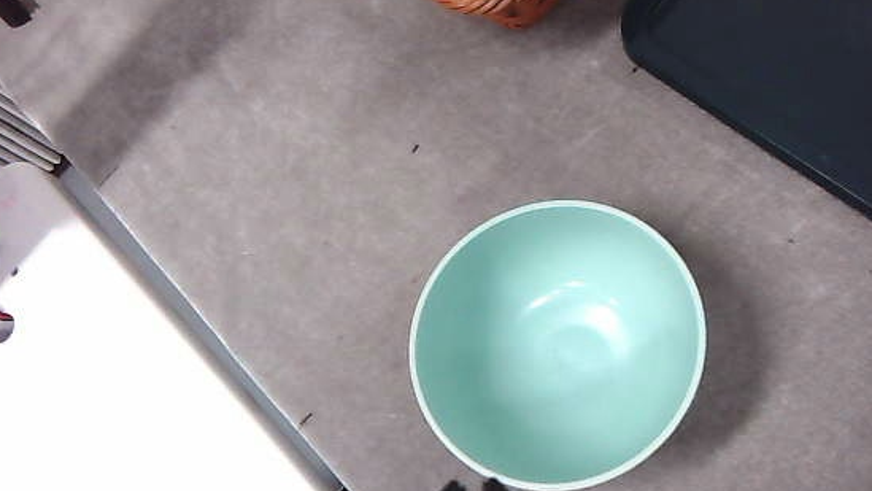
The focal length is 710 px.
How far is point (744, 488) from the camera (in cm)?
30.2
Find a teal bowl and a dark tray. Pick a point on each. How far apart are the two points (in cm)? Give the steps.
Teal bowl: at (558, 344), depth: about 33.9 cm
Dark tray: at (839, 81), depth: about 32.9 cm
Difference across the image: about 17.5 cm
Depth difference = 33.9 - 32.9 = 1.0 cm
Total distance = sqrt(difference across the image^2 + depth difference^2) = sqrt(17.5^2 + 1.0^2) = 17.5 cm
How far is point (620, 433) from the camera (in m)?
0.302
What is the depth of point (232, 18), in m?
0.464
